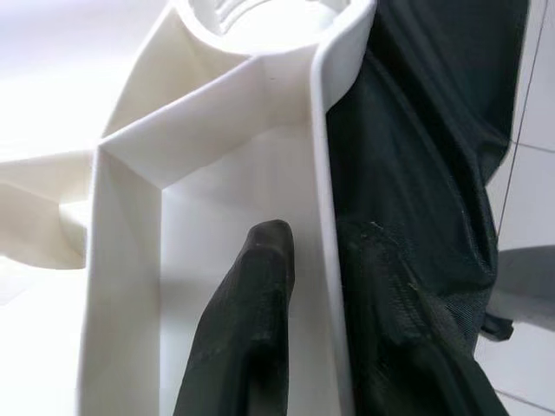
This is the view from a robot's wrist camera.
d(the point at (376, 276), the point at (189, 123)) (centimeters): 7.2
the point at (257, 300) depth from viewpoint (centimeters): 6.2
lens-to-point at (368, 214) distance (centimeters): 11.0
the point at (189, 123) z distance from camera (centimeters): 10.6
